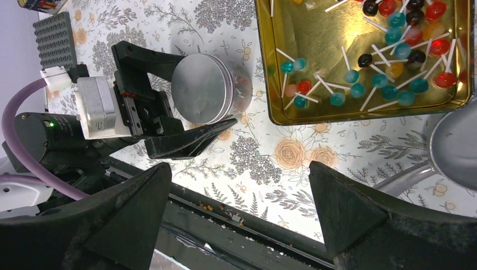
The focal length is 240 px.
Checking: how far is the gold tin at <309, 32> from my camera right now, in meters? About 0.275 meters from the camera.
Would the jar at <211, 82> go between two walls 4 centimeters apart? no
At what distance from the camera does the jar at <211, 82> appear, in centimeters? The jar at <211, 82> sits about 27.6 centimeters away.
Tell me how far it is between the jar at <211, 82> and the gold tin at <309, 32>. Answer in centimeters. Estimated: 12.5 centimeters.
